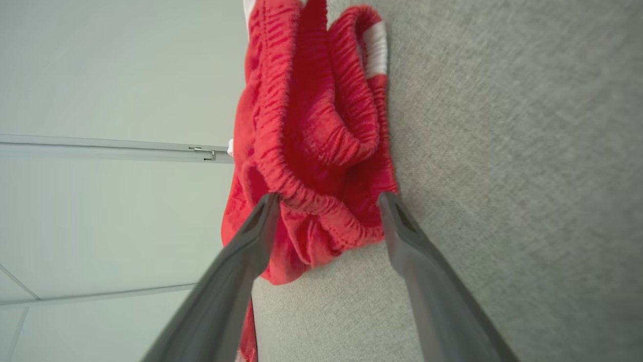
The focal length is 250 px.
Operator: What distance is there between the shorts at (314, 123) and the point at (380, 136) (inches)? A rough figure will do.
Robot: 1 in
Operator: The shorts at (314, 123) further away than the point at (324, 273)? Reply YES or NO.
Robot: NO
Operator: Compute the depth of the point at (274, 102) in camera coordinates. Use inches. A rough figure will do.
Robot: 4 in
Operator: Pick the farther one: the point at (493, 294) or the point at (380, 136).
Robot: the point at (380, 136)
